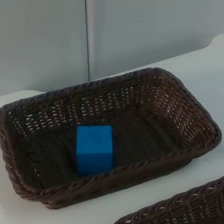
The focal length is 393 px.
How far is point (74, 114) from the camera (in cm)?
63.0
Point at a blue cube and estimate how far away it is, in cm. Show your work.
Pixel: (94, 149)
Endpoints: (75, 150), (113, 150)
Size in the image = 113 - 75 = 38 px
Real size ≈ 5.1 cm
Depth = focal length · real size / size in the image = 393 · 5.1 / 38 = 52.7 cm
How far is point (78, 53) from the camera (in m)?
0.730
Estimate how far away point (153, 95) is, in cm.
65.4
